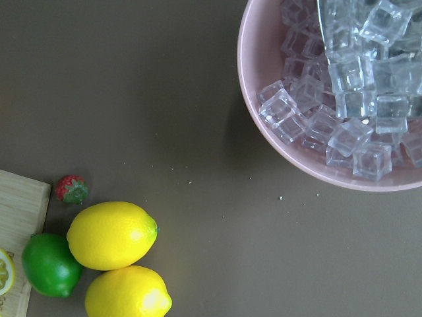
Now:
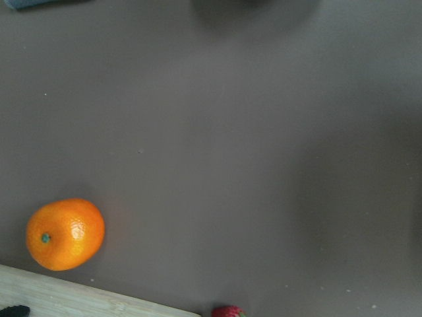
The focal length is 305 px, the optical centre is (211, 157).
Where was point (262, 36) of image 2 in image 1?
out of view
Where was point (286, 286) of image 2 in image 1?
[124, 163]
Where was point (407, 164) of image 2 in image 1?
[232, 66]
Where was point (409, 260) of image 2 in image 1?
[222, 146]
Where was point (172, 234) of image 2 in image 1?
[34, 114]
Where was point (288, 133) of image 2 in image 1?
[141, 30]
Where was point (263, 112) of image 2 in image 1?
[123, 10]
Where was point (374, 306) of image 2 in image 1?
[190, 182]
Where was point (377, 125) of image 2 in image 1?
[213, 31]
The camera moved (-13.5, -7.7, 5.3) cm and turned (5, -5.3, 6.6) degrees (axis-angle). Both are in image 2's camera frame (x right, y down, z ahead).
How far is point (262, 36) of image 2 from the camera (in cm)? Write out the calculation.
Same point in image 1: out of view, so can't triangulate
Depth ≈ 31.1 cm
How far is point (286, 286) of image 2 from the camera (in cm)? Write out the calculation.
Same point in image 1: (124, 163)
Lens distortion: small
Without the rotation = (124, 163) rotated by (-5, 5.3, -6.6) degrees = (156, 198)
Parallax in x = 156 - 286 = -130 px
Pixels from centre = 156 - 211 = -55 px
Depth = (focal length × move right - pixels from centre × move ahead) / parallax = (305 × (-13.5) - (-55) × 5.3) / (-130) = (-4117.5 - (-291.5)) / (-130) = -3826 / (-130) = 29.4 cm
